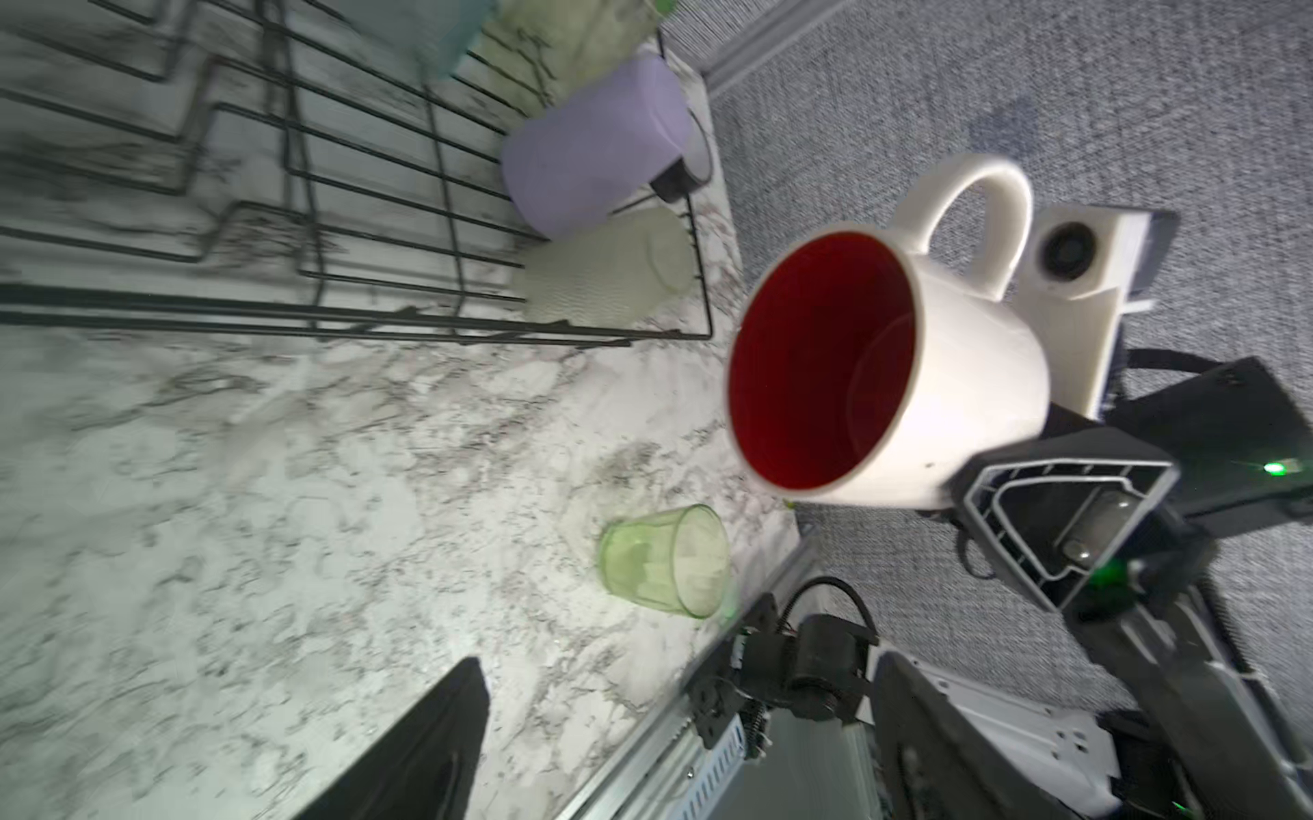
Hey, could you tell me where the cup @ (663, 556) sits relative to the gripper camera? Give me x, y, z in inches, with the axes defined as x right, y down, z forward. (-0.2, 3.7, 13.3)
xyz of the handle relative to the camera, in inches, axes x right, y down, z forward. (3.4, -2.6, 5.2)
